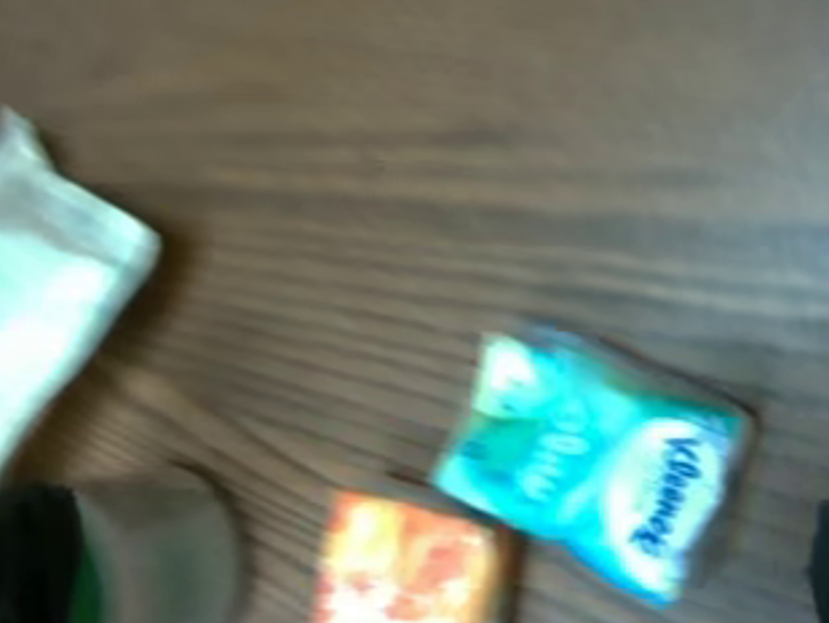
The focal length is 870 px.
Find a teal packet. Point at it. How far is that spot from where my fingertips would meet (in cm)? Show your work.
Where the fingertips would meet: pixel (461, 529), depth ≈ 9.5 cm
Teal packet: pixel (597, 450), depth ≈ 21.6 cm
Ahead = object depth - fingertip depth = 21.6 - 9.5 = 12.1 cm
Right of the fingertips ≈ 3.4 cm
Down from the fingertips ≈ 2.5 cm
Straight-line distance = sqrt(ahead^2 + right^2 + down^2) = sqrt(12.1^2 + 3.4^2 + 2.5^2) = 12.8 cm
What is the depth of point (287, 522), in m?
0.30
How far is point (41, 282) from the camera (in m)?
0.31
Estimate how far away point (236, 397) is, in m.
0.31
